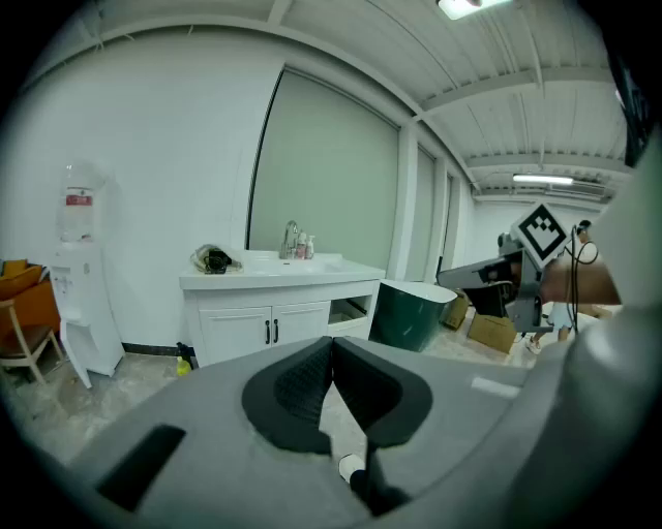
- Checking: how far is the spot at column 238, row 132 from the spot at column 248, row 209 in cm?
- ~53.3 cm.
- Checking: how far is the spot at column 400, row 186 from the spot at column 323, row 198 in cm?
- ~102.5 cm.
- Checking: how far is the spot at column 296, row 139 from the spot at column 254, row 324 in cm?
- ~136.2 cm.
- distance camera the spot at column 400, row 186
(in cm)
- ~165.7 cm.
